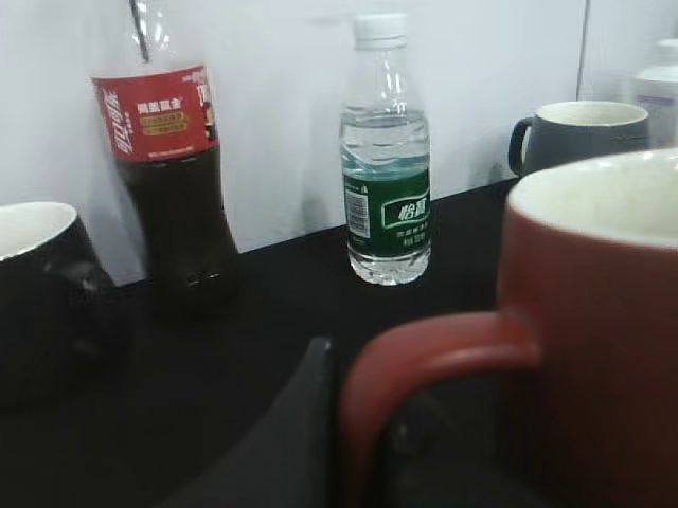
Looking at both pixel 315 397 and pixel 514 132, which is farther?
pixel 514 132

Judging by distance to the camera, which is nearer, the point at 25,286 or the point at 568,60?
the point at 25,286

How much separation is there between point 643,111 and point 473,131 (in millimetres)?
136

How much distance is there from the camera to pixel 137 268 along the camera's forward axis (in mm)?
387

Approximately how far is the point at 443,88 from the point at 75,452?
1.230 ft

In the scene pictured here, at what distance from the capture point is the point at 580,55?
0.516 m

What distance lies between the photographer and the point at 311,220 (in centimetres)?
43.5

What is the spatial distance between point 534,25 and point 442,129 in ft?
0.422

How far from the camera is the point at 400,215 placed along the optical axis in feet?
1.089

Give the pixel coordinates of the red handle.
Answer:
(425, 354)

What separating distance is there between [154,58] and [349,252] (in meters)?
0.172

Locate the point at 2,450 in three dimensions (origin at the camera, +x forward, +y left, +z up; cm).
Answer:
(24.7, 15.9, -10.1)

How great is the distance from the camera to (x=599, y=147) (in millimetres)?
388

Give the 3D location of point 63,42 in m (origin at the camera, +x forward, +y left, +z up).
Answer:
(0.324, 0.170, 0.119)

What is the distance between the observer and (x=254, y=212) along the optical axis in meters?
0.409

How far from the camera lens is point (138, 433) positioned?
250 mm

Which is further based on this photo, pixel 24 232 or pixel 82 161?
pixel 82 161

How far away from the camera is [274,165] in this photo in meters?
0.405
